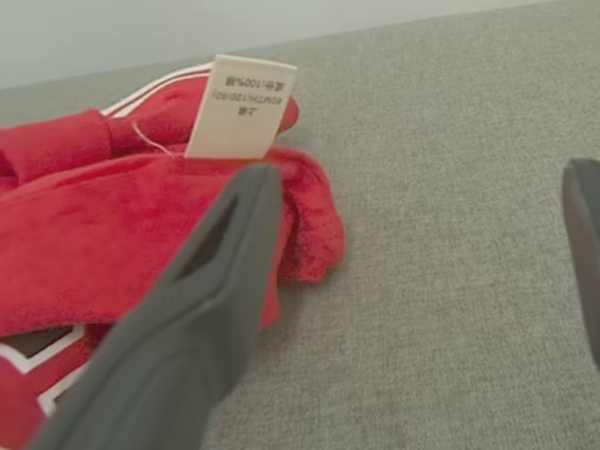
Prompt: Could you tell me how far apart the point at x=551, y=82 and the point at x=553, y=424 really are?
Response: 18.3 centimeters

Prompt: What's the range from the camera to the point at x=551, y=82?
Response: 32.0 centimeters

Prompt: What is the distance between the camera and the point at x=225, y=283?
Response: 9.2 centimeters

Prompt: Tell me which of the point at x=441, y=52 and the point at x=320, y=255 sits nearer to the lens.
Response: the point at x=320, y=255

